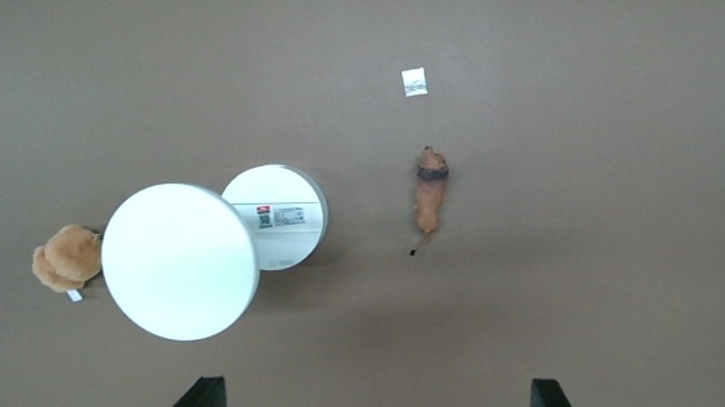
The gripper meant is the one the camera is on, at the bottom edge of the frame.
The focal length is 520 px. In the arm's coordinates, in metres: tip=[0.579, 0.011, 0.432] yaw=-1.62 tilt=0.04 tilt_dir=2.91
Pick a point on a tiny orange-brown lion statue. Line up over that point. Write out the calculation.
Tiny orange-brown lion statue: pixel (430, 190)
Going straight down, the gripper lands at: (406, 202)
Offset right in the image ~ 0.026 m
Offset up in the image ~ 0.019 m
Image right, in the arm's axes = (cos(yaw), sin(yaw)) = (cos(-1.62), sin(-1.62)) = (-0.049, -0.999)
Image up, in the arm's axes = (-sin(yaw), cos(yaw)) = (0.999, -0.049)
Move = offset right * image right + offset up * image up = 0.026 * (-0.049, -0.999) + 0.019 * (0.999, -0.049) = (0.018, -0.027) m
Target = tip + move = (0.579, 0.011) + (0.018, -0.027) = (0.597, -0.016) m
Distance to move = sqrt(0.018**2 + (-0.027)**2) = 0.032 m
Lined up to begin with (within 0.02 m)? 0.032 >= 0.02, so no
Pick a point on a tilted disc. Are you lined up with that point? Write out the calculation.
Tilted disc: pixel (182, 261)
Going straight down, the gripper lands at: (406, 202)
Offset right in the image ~ -0.159 m
Offset up in the image ~ -0.009 m
Image right, in the arm's axes = (cos(yaw), sin(yaw)) = (cos(-1.62), sin(-1.62)) = (-0.049, -0.999)
Image up, in the arm's axes = (-sin(yaw), cos(yaw)) = (0.999, -0.049)
Move = offset right * image right + offset up * image up = -0.159 * (-0.049, -0.999) + (-0.009) * (0.999, -0.049) = (-0.001, 0.159) m
Target = tip + move = (0.579, 0.011) + (-0.001, 0.159) = (0.578, 0.170) m
Distance to move = sqrt((-0.001)**2 + 0.159**2) = 0.159 m
Lined up (within 0.02 m)? 0.159 >= 0.02, so no
